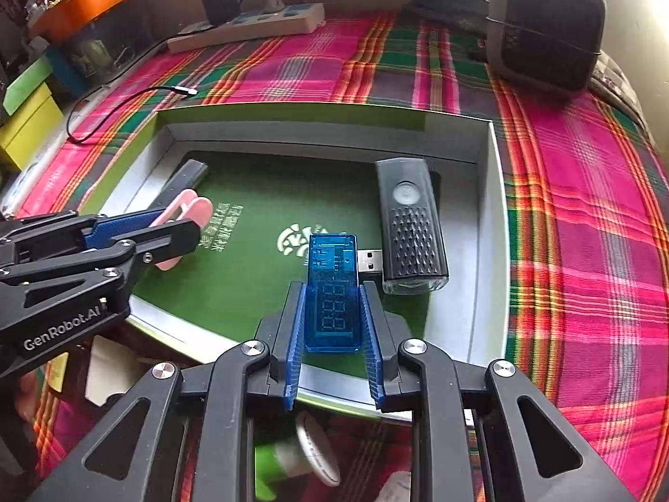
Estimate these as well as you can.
[request] In a pixel editor, which arrow, right or left, would you hold to drag a marker placed on the blue USB meter over to the grey speaker?
[reply] right
[request] A tray lid slides in from the camera's right side. Which is hidden last: the grey speaker or the black light?
[reply] the black light
[request] In pixel coordinates with the origin at the top-left and y increasing downward, which has the smaller y value: the black light or the grey speaker?
[reply] the grey speaker
[request] Plotting raw top-origin pixel (x, y) centers on a standard y-up chart, which point sits nearer the chart's top, the blue USB meter or the grey speaker?
[reply] the blue USB meter
